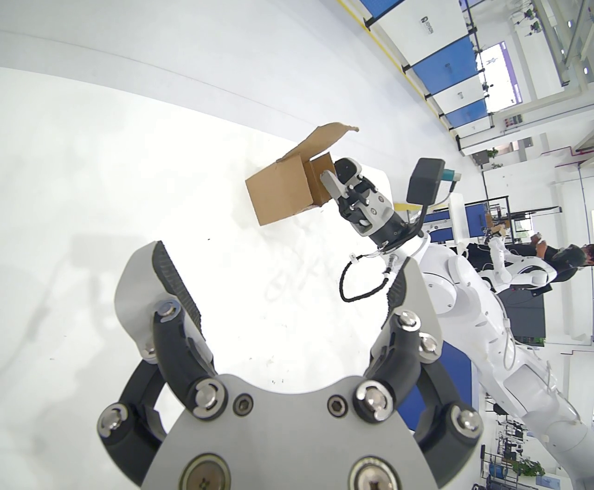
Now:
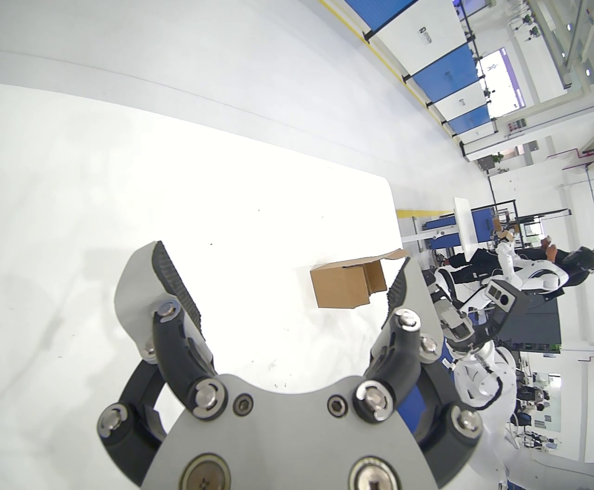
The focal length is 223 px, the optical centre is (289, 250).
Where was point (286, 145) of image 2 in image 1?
[283, 134]
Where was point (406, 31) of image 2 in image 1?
[408, 19]
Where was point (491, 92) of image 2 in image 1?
[489, 86]
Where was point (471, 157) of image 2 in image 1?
[466, 152]
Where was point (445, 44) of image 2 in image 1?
[447, 35]
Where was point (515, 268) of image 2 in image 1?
[505, 263]
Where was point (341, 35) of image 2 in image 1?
[342, 20]
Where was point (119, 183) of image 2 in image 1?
[111, 173]
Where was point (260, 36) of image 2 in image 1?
[258, 18]
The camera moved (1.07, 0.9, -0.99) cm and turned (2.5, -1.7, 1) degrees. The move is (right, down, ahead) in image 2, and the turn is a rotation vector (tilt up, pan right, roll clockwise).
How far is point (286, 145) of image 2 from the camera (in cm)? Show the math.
Match in image 1: (283, 134)
Lens distortion: small
With the camera's turn undone = (283, 134) rotated by (-2.5, 1.7, -1) degrees = (288, 146)
Parallax in x = 288 - 286 = 2 px, too small to triangulate
Depth by eye ≈ 152.0 cm
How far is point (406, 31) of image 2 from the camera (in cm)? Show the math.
Match in image 1: (408, 19)
Lens distortion: too large to triangulate
Depth by eye ≈ 283.2 cm
